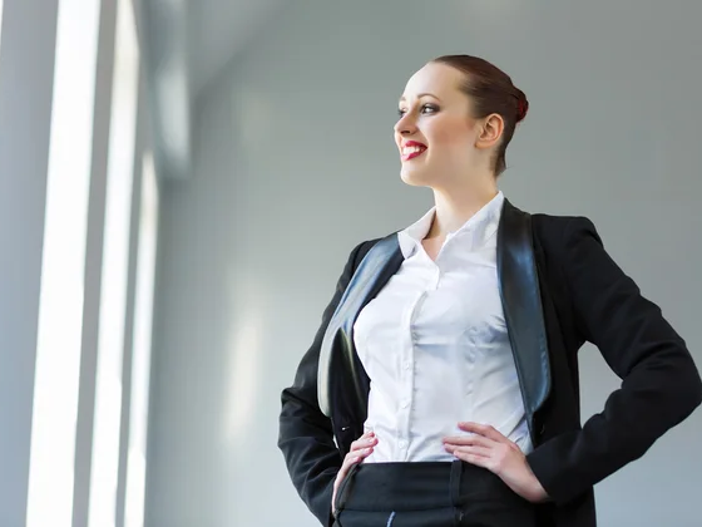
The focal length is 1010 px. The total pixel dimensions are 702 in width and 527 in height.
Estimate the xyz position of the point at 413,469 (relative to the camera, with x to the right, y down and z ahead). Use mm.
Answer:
(77, 256, 1255)

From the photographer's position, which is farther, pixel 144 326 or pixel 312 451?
pixel 144 326

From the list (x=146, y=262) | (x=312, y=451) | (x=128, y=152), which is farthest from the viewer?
(x=146, y=262)

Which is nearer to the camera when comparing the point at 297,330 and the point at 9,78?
the point at 9,78

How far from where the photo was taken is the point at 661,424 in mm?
1240

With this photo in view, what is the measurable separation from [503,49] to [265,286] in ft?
5.68

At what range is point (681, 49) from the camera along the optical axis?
5.22m

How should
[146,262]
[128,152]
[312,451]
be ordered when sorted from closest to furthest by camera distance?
[312,451] < [128,152] < [146,262]

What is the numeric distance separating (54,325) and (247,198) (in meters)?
2.88

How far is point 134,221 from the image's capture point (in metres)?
3.69

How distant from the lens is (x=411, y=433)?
1.29 m

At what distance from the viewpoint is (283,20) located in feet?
17.3

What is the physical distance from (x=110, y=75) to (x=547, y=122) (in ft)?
9.96

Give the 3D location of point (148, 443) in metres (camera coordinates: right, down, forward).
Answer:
(-0.95, 0.85, 4.75)

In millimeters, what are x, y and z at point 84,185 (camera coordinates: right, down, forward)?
(-616, -181, 2336)

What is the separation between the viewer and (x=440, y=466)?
125 cm

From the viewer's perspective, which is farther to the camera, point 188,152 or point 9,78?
point 188,152

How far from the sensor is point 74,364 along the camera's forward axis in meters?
2.28

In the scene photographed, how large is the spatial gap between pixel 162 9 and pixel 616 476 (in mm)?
2925

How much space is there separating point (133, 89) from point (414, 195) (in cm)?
182

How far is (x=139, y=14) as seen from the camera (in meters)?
3.54

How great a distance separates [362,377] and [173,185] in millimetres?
3872

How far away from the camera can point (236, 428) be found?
4891 millimetres
